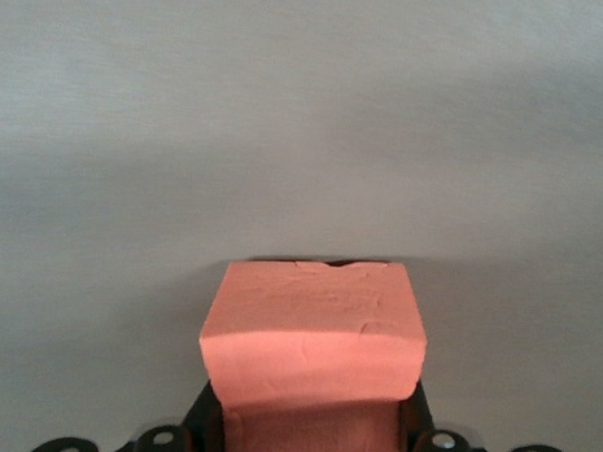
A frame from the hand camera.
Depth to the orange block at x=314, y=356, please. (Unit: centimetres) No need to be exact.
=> The depth is 14 cm.
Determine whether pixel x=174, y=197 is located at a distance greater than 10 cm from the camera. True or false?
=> True.
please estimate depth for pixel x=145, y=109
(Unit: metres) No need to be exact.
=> Pixel x=145, y=109 sits about 0.18 m away.
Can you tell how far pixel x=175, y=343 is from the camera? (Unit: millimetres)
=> Estimated at 203 mm.
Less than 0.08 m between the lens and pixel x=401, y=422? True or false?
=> False.
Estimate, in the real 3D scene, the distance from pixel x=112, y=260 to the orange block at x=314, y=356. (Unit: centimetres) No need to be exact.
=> About 10 cm, straight-line.
